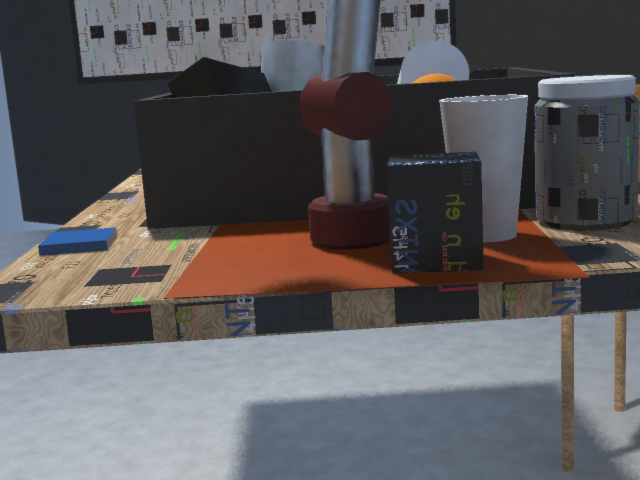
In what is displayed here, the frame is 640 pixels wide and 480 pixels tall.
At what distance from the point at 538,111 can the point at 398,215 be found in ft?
0.617

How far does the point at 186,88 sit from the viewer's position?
887mm

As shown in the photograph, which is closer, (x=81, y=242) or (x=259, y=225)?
(x=81, y=242)

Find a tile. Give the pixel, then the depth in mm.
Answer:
(78, 241), 734 mm

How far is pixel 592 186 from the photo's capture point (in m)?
0.679

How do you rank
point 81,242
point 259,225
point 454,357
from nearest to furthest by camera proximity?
1. point 81,242
2. point 259,225
3. point 454,357

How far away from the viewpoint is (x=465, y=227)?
58.5 cm

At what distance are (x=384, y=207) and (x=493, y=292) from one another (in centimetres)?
13.8

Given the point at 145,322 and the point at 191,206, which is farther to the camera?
the point at 191,206

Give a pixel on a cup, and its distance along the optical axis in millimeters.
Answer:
(495, 151), 651 millimeters

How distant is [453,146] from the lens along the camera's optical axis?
0.665m

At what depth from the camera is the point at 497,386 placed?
249.8 centimetres

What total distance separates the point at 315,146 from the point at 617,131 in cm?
26.5

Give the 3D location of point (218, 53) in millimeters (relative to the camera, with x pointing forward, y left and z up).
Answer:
(1329, 156, 287)

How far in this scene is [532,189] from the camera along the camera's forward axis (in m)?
0.794

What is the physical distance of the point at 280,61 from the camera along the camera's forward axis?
0.966 m

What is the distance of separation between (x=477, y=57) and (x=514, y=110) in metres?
3.088

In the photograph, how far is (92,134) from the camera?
16.944 ft

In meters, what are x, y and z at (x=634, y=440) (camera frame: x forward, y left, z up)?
(2.114, -0.769, -0.490)
